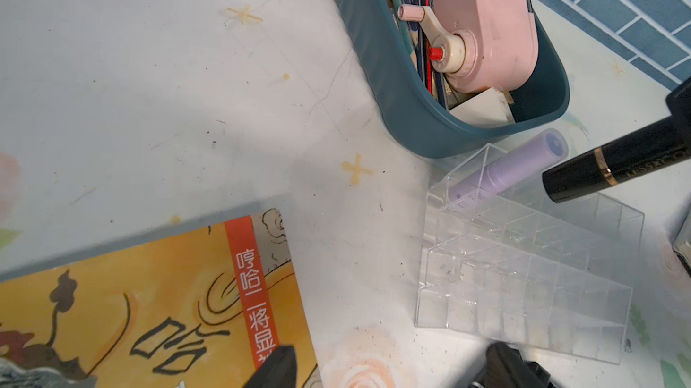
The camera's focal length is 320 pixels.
Please estimate how far the lavender lipstick at pixel <512, 164> lies ahead of the gripper tips along its pointing axis. [millimetres] Leave out the unit.
92
How far does the arm still need to advance before the fingertips are even with the black lipstick at pixel <600, 172> in millimetres? Leave out the unit.
51
gripper pushed 100mm where it points... still short of the tray at pixel <365, 28>? Reply YES or NO.
YES
